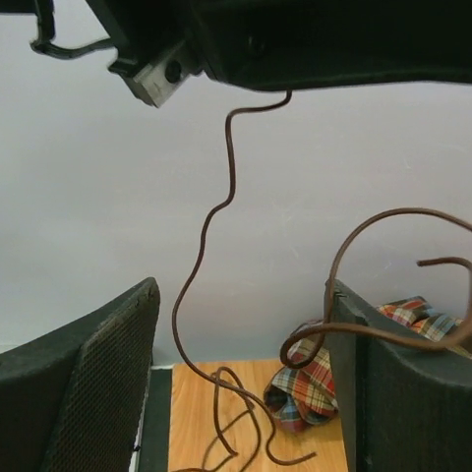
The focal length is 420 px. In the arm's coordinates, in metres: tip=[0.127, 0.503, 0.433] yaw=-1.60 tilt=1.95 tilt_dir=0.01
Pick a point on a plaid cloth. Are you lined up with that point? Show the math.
Plaid cloth: at (299, 393)
Where the gripper would land if it went straight down: (242, 289)
Offset right in the image: about 0.087 m
Offset up in the image: about 0.257 m (measured parallel to the ground, though from here the point appears below the landing spot)
Image right, in the arm's axes = (cos(yaw), sin(yaw)) = (cos(-1.60), sin(-1.60)) = (-0.029, -1.000)
Image up, in the arm's axes = (-sin(yaw), cos(yaw)) = (1.000, -0.029)
Move = offset right * image right + offset up * image up = 0.087 * (-0.029, -1.000) + 0.257 * (1.000, -0.029) = (0.254, -0.094) m
Goal = tip + move = (0.127, 0.503) + (0.254, -0.094) = (0.381, 0.409) m
Length of the move = sqrt(0.254^2 + (-0.094)^2) = 0.271 m
Lined up (within 0.02 m)? 0.271 >= 0.02, so no
